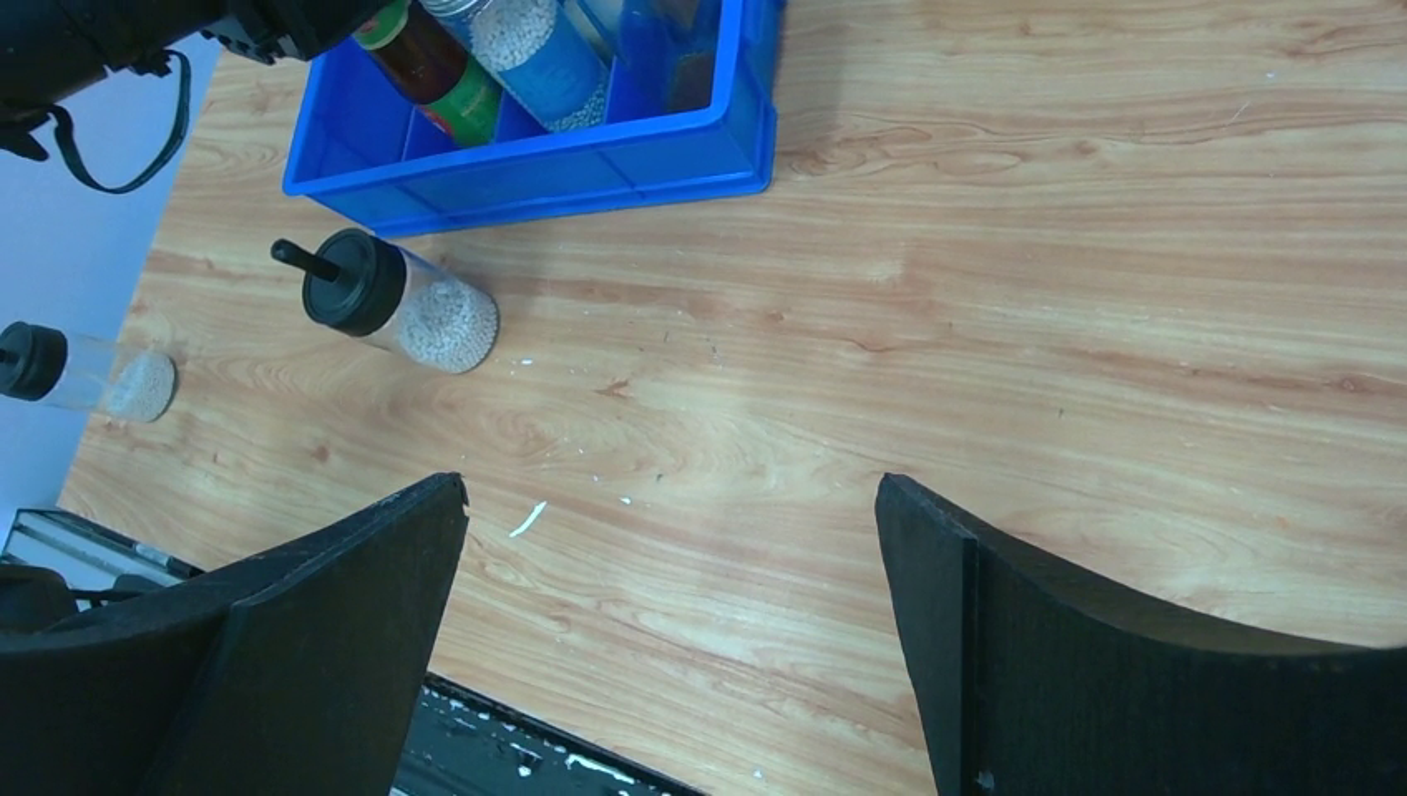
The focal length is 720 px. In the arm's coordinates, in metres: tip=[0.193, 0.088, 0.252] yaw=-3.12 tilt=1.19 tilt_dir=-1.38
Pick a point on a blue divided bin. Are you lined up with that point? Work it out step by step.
Blue divided bin: at (379, 189)
Going straight down, the gripper lands at: (875, 556)
Offset right in the image ≈ -0.308 m
Offset up in the image ≈ 0.250 m
Image right, in the arm's axes = (cos(yaw), sin(yaw)) = (cos(-3.12), sin(-3.12)) = (-1.000, -0.022)
Image up, in the arm's axes = (-sin(yaw), cos(yaw)) = (0.022, -1.000)
Move = offset right × image right + offset up × image up = -0.308 × (-1.000, -0.022) + 0.250 × (0.022, -1.000) = (0.314, -0.243) m
Goal = tip + move = (0.193, 0.088) + (0.314, -0.243) = (0.507, -0.155) m
Distance to move = √(0.314² + (-0.243)²) = 0.397 m
Lined up (within 0.02 m)? 0.397 ≥ 0.02, so no
